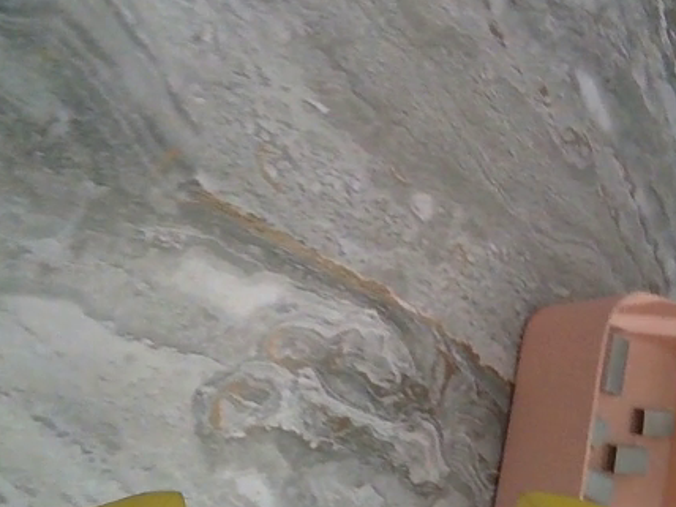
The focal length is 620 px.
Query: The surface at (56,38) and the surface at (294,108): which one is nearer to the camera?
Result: The surface at (56,38)
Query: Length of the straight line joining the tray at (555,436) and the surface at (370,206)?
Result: 0.107 m
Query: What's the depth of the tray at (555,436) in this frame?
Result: 0.221 m
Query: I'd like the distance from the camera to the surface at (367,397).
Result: 0.214 m
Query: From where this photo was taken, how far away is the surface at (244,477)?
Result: 0.189 m
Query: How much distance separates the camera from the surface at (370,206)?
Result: 0.219 m
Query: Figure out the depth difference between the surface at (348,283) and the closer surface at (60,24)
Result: 0.042 m
